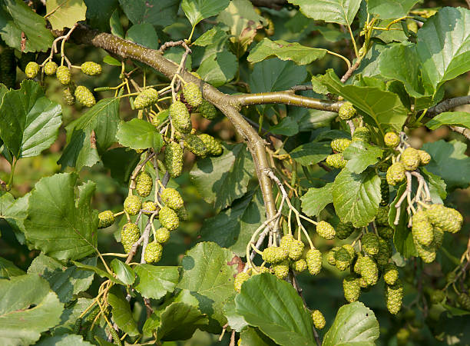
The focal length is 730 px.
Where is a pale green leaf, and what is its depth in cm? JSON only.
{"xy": [356, 197], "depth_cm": 37.9}
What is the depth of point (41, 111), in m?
0.426
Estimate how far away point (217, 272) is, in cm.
41.6
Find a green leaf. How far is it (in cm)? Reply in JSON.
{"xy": [210, 280], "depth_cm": 41.5}
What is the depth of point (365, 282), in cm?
39.1
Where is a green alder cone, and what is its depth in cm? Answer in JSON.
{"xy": [173, 159], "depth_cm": 39.9}
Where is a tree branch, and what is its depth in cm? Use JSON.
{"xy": [207, 94], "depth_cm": 43.3}
